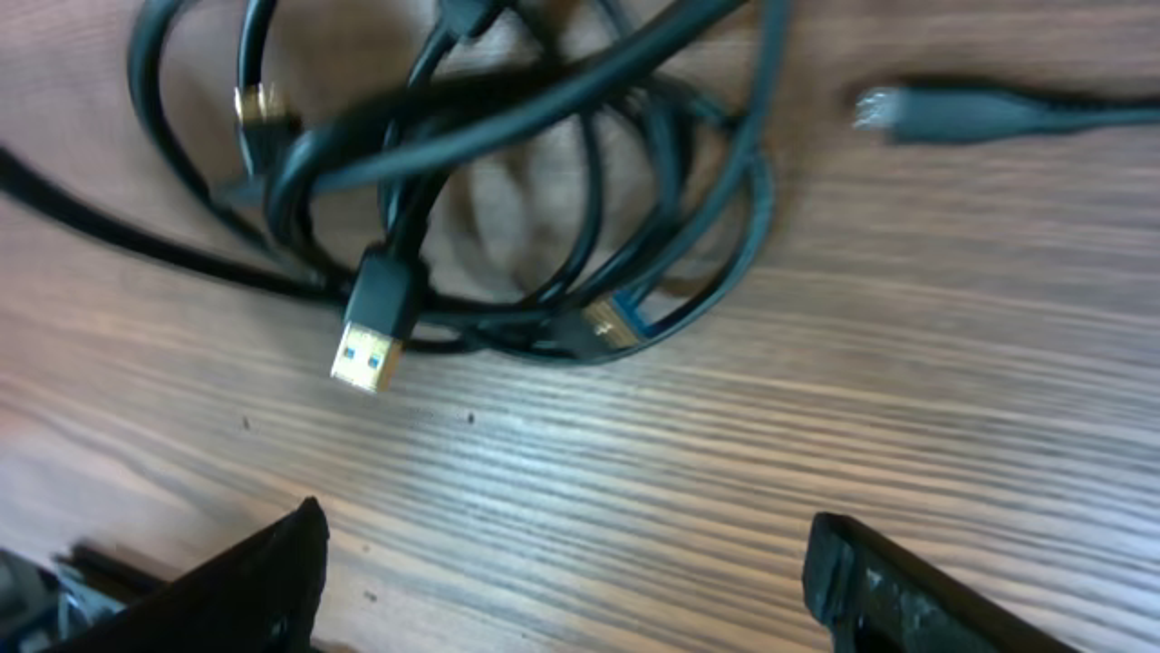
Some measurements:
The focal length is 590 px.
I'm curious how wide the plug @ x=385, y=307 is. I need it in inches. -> ~0.6 inches
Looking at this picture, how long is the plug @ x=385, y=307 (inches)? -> ~1.2 inches
